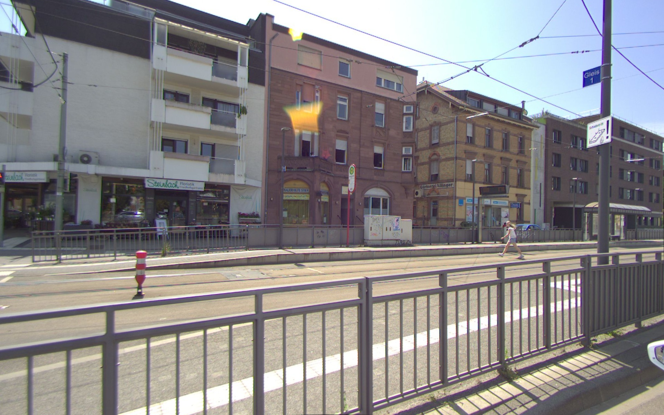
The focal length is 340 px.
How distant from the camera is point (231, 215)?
2244cm

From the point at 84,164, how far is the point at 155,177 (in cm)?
315

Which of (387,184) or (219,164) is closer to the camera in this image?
(219,164)

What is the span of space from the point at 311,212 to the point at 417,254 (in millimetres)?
10727

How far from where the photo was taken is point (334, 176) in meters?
26.5

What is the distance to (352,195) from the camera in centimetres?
2753

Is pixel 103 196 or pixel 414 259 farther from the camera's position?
pixel 103 196

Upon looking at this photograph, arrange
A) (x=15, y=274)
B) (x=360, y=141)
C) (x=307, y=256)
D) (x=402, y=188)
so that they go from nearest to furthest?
1. (x=15, y=274)
2. (x=307, y=256)
3. (x=360, y=141)
4. (x=402, y=188)

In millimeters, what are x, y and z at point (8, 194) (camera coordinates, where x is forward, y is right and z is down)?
(27389, -26266, -1204)

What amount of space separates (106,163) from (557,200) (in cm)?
5177

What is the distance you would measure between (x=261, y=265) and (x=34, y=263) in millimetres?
5871

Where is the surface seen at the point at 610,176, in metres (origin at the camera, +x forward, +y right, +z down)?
(52.67, 42.76, -5.00)

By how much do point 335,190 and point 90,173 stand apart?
15586 mm

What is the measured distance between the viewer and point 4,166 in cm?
1687

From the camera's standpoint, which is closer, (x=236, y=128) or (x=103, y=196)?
(x=236, y=128)

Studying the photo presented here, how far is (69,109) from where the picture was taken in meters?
18.0

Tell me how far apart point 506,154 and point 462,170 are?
784 cm

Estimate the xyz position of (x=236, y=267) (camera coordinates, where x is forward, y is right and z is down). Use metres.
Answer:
(9.59, -2.76, 1.54)

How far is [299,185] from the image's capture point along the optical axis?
953 inches

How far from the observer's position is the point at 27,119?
784 inches

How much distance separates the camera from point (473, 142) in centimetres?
3525

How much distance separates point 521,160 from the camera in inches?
1572

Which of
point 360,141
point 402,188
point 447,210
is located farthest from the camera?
point 447,210
